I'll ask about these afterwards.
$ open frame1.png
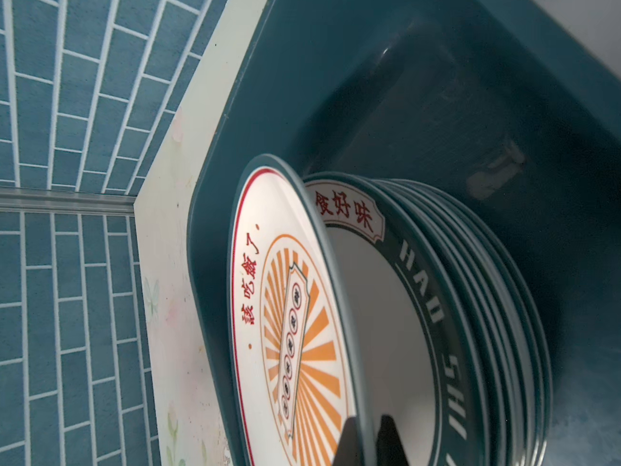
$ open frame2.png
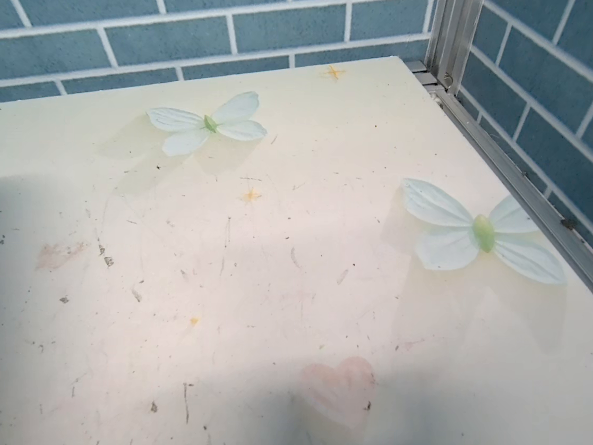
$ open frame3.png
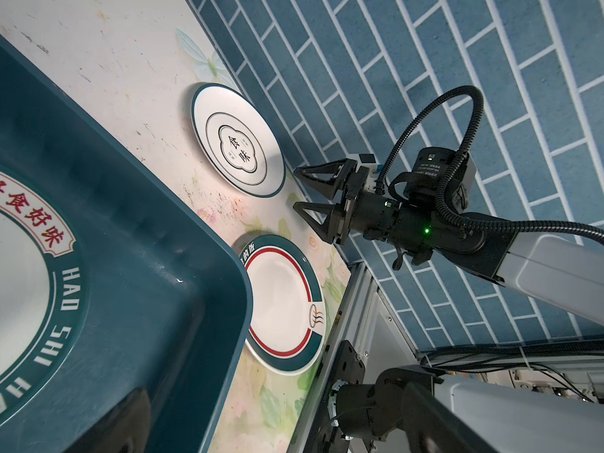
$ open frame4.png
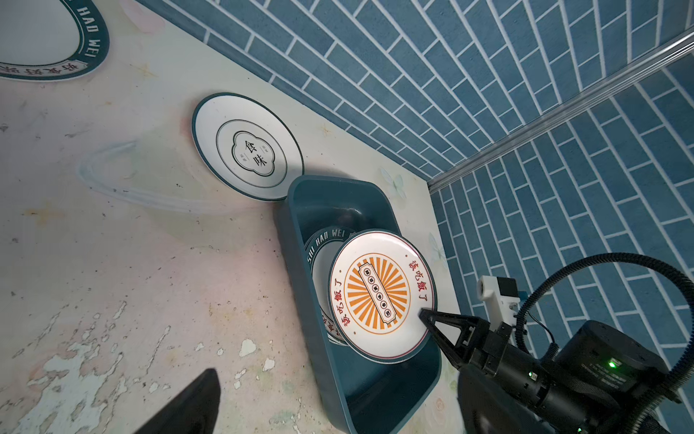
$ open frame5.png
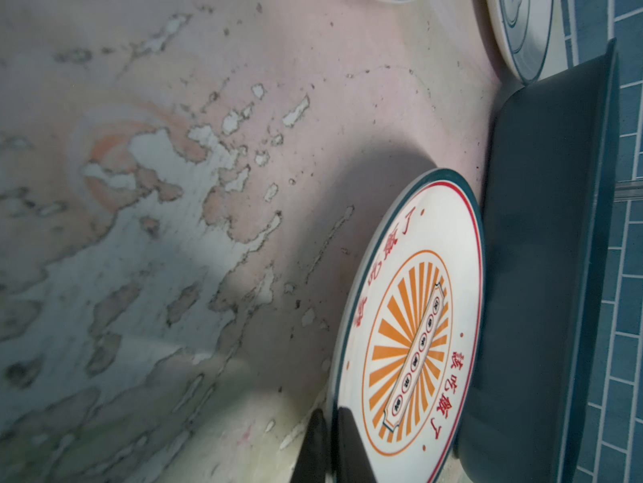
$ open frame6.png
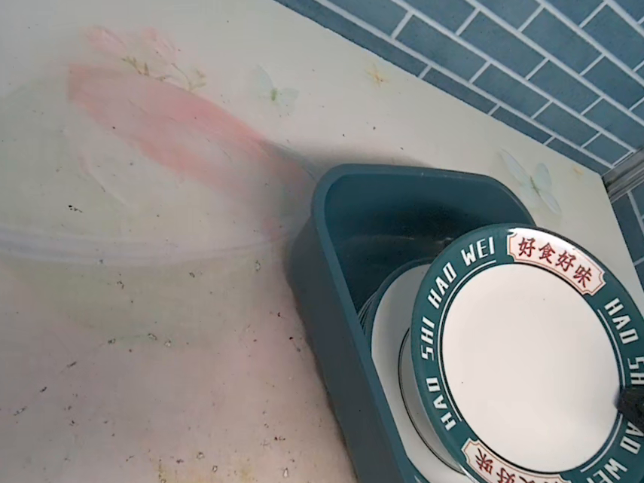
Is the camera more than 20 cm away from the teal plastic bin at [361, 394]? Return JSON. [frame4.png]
{"answer": true}

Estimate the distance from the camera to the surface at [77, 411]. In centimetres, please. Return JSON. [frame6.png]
{"answer_cm": 27.1}

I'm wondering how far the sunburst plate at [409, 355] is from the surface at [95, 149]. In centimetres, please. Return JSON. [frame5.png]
{"answer_cm": 15.9}

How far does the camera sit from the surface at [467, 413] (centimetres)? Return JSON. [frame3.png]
{"answer_cm": 26.8}

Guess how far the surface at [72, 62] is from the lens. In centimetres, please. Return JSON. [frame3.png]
{"answer_cm": 25.8}

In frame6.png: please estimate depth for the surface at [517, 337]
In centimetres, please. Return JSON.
{"answer_cm": 31.6}

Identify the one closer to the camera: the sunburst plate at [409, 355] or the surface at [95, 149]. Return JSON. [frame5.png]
{"answer": "surface at [95, 149]"}

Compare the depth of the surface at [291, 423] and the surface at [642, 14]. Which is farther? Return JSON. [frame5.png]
{"answer": "surface at [642, 14]"}

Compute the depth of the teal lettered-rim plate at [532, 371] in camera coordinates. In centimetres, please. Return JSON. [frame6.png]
{"answer_cm": 30.8}

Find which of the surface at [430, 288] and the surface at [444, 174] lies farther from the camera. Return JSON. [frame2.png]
{"answer": "surface at [444, 174]"}

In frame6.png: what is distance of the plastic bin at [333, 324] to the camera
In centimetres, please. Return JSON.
{"answer_cm": 31.1}

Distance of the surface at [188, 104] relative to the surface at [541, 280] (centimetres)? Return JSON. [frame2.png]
{"answer_cm": 32.5}

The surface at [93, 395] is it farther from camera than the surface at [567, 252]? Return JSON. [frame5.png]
{"answer": false}

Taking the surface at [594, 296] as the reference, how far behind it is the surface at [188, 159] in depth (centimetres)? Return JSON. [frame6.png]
{"answer_cm": 5.4}

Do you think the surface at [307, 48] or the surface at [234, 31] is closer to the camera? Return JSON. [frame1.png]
{"answer": "surface at [307, 48]"}

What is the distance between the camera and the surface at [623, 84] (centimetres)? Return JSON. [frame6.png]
{"answer_cm": 68.1}

